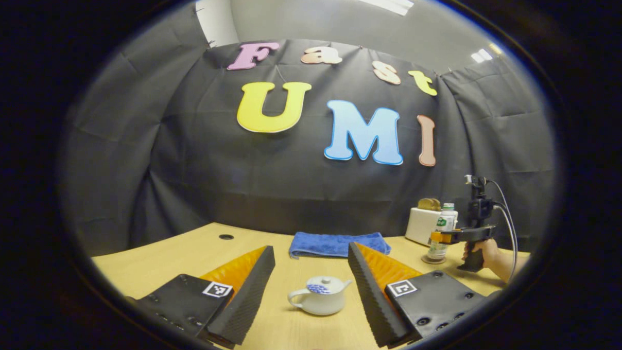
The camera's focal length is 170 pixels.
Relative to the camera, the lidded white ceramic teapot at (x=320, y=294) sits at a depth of 19.9 cm.
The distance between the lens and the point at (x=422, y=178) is 71.5 cm.
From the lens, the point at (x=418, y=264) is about 37.3 cm away.
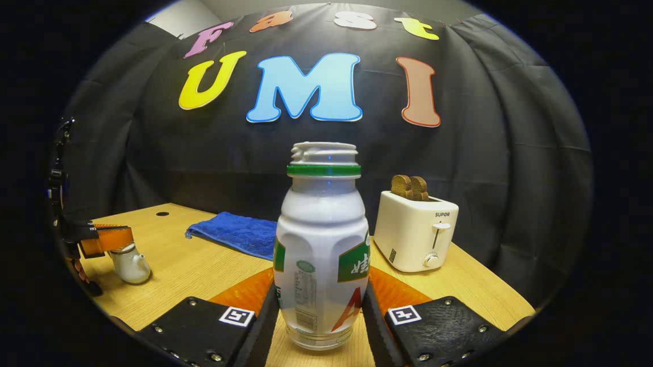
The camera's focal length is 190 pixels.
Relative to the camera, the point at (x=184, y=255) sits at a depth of 27.4 cm.
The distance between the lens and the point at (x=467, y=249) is 47.6 cm.
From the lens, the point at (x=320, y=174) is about 8.3 cm away.
